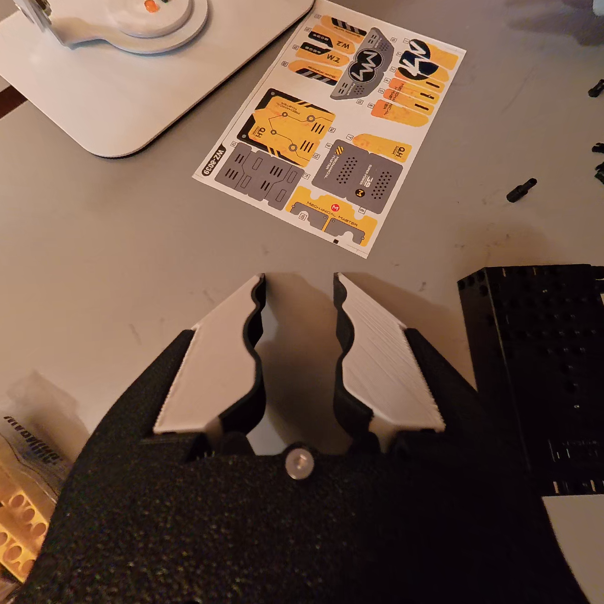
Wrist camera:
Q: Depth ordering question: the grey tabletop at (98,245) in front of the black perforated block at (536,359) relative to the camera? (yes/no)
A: no
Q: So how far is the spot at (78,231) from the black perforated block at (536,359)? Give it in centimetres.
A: approximately 26.9 cm
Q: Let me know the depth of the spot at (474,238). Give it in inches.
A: approximately 6.4 in
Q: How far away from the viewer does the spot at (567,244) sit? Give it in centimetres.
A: approximately 16.2 cm
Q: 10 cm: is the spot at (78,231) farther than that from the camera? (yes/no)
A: yes
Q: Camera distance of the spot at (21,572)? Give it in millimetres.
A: approximately 100 mm
